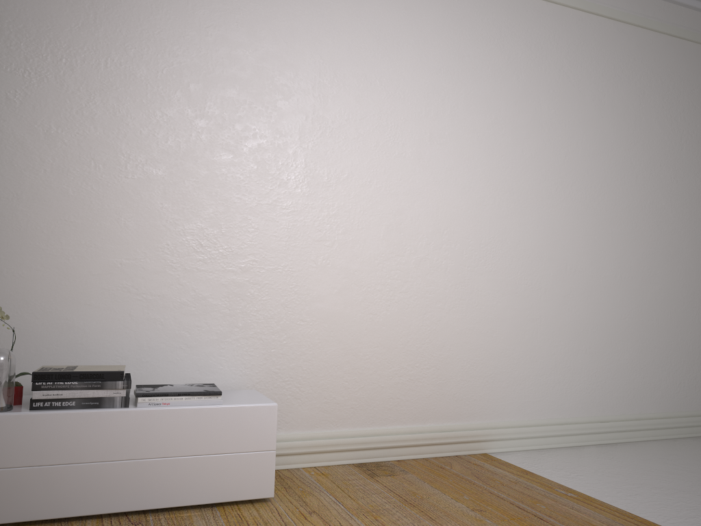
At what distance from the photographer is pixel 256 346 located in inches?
123

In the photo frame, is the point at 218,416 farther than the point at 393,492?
No

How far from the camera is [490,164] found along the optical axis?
377 centimetres

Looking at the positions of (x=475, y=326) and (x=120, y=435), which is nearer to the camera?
(x=120, y=435)

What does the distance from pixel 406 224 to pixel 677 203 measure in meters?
2.20

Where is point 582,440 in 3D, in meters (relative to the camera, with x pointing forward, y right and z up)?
(3.92, 1.34, -1.14)

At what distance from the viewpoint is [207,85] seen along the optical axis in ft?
10.2

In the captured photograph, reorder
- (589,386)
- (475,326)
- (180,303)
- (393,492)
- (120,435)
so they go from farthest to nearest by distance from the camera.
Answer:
(589,386), (475,326), (180,303), (393,492), (120,435)

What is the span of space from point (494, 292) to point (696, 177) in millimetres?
1987

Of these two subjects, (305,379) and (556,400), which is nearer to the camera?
(305,379)

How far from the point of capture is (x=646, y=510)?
269 cm

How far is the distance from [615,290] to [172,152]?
2957 millimetres

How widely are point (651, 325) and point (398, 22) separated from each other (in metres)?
2.66

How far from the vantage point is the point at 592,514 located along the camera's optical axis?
2.58 meters

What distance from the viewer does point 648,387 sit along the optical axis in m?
4.19

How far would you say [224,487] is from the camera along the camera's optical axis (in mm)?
2528

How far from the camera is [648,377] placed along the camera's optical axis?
4.19 m

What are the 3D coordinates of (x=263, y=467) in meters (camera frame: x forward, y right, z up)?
(2.60, -0.47, -0.87)

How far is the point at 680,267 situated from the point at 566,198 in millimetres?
1115

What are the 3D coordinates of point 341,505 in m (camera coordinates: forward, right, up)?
(2.60, -0.14, -1.04)

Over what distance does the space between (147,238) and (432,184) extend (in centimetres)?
163

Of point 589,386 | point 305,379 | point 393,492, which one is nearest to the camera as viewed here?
point 393,492

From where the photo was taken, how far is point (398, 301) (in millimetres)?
3471
